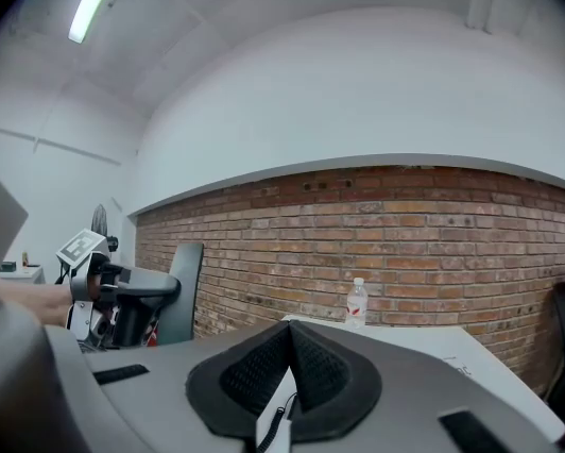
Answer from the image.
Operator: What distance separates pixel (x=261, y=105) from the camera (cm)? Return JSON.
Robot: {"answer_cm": 81.5}
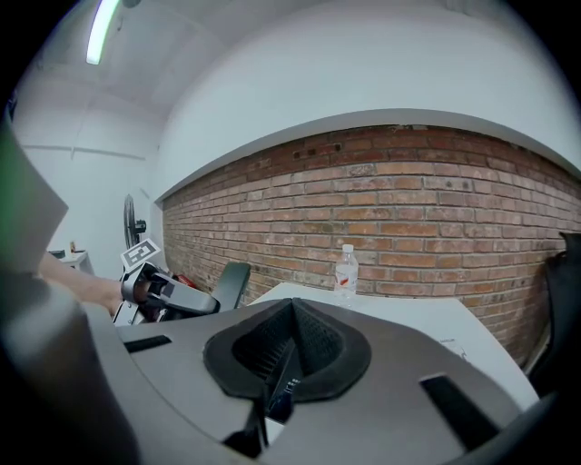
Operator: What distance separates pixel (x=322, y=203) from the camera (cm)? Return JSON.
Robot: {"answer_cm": 57.7}
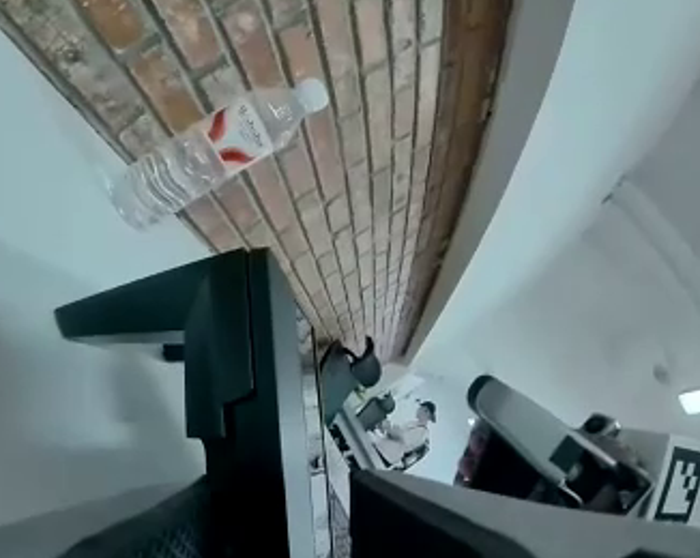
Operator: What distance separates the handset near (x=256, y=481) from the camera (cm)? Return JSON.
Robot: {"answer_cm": 8.3}
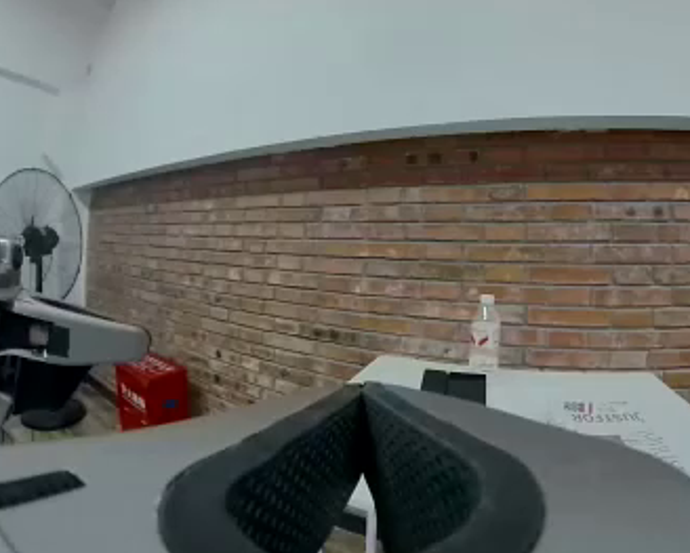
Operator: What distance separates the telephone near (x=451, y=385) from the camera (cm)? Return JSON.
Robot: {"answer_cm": 56.5}
